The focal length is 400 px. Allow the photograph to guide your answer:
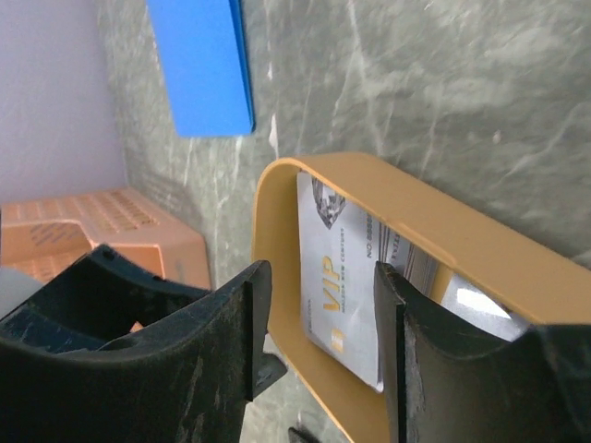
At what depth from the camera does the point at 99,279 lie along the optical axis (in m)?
0.24

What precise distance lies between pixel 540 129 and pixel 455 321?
0.231ft

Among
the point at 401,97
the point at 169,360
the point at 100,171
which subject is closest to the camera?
the point at 169,360

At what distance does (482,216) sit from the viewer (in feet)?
0.43

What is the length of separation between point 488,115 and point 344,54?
0.262ft

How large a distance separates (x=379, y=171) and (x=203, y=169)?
9.40 inches

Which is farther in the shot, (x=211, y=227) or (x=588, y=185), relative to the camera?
(x=211, y=227)

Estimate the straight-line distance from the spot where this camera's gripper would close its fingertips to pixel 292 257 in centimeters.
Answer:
6.0

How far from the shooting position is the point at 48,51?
2.052ft

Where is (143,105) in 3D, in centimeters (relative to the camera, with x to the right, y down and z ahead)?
(-18.0, -13.9, 49.8)

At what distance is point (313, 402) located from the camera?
0.913ft

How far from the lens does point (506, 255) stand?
0.366 ft

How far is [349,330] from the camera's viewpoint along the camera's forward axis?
17.4cm

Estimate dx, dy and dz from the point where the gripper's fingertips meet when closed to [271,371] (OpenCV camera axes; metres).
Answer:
(-0.021, 0.055, 0.047)

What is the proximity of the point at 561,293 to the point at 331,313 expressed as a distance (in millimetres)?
103

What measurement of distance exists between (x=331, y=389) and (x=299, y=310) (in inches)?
1.73

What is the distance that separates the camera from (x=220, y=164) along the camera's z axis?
1.085ft

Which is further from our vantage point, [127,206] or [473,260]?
[127,206]

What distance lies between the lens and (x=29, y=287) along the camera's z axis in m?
0.22

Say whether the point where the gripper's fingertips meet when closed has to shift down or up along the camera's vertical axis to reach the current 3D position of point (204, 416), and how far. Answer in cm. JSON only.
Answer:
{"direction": "down", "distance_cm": 2.0}

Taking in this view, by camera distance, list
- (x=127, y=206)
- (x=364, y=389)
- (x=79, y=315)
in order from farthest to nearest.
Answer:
(x=127, y=206) > (x=79, y=315) > (x=364, y=389)

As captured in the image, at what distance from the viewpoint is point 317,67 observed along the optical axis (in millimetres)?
201

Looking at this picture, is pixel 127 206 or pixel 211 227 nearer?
pixel 211 227

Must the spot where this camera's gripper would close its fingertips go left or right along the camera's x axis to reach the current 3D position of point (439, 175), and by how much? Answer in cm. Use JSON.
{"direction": "right", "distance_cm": 4.5}

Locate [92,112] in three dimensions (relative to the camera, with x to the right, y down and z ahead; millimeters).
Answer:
(-318, -173, 666)

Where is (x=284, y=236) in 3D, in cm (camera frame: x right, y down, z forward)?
(-0.5, 0.8, 20.2)

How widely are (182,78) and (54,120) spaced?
40.2 cm
